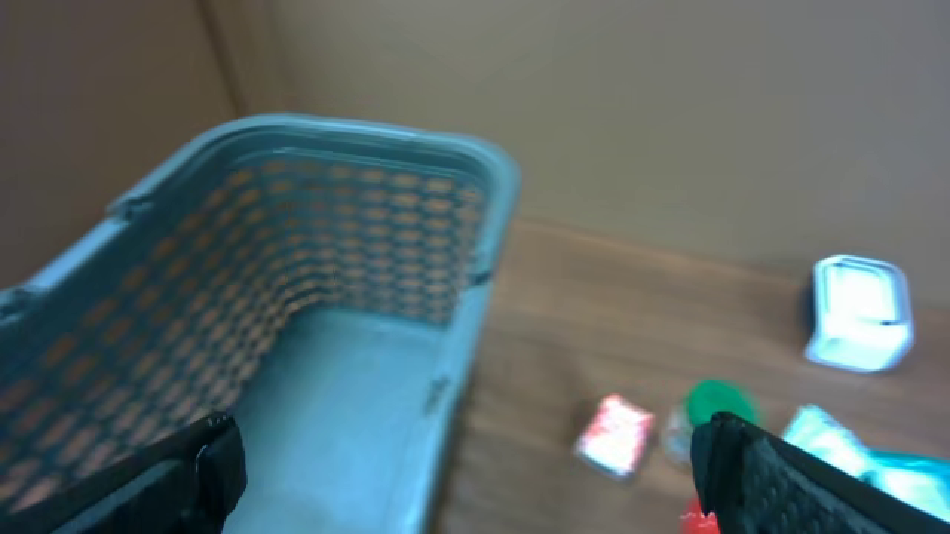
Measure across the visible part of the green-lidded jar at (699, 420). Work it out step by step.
Physical span ≈ 10.3 cm
Endpoints: (663, 443), (746, 391)
Span in pixels = sqrt((746 - 663)^2 + (443 - 391)^2) = 98 px
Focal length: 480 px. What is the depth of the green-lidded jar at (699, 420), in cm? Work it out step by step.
Depth = focal length * physical span / span in pixels = 480 * 10.3 / 98 = 50.4 cm
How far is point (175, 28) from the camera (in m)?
0.587
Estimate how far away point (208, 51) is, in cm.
64.5
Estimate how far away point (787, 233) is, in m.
0.677
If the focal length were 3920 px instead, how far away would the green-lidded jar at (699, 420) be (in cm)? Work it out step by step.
Depth = focal length * physical span / span in pixels = 3920 * 10.3 / 98 = 412.0 cm
